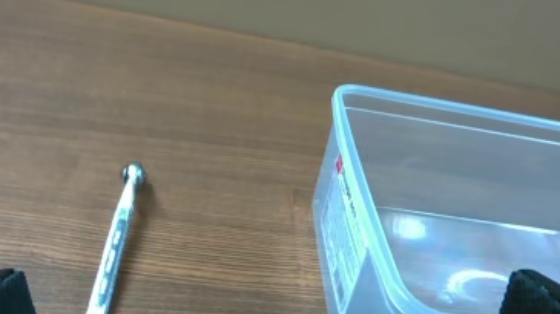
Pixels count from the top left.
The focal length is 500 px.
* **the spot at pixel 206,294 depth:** 295 mm.
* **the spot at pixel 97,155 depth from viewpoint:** 366 mm.
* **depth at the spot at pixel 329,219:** 309 mm.
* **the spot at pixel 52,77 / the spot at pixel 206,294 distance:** 257 mm.
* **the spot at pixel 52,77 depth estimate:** 432 mm.
